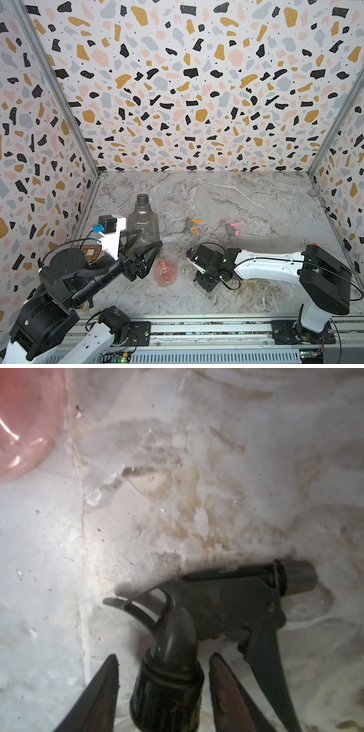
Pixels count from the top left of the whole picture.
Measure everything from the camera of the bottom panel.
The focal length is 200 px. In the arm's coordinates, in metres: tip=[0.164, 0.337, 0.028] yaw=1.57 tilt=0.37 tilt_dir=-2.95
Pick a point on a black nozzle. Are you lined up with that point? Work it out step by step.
Black nozzle: pixel (224, 601)
Where the gripper would land: (165, 665)
Gap right in the image ≈ 0.026 m
Gap up in the image ≈ 0.030 m
Image right, in the arm's axes = (cos(yaw), sin(yaw)) = (cos(1.57), sin(1.57)) = (0.001, 1.000)
Image up, in the arm's axes = (-sin(yaw), cos(yaw)) = (-1.000, 0.001)
Move = gap right · image right + gap up · image up = 0.026 · (0.001, 1.000) + 0.030 · (-1.000, 0.001) = (-0.030, 0.026) m
Goal = tip + move = (0.164, 0.337) + (-0.030, 0.026) = (0.134, 0.363) m
Distance to move = √((-0.030)² + 0.026²) = 0.040 m
Lined up (within 0.02 m)? 0.040 ≥ 0.02, so no
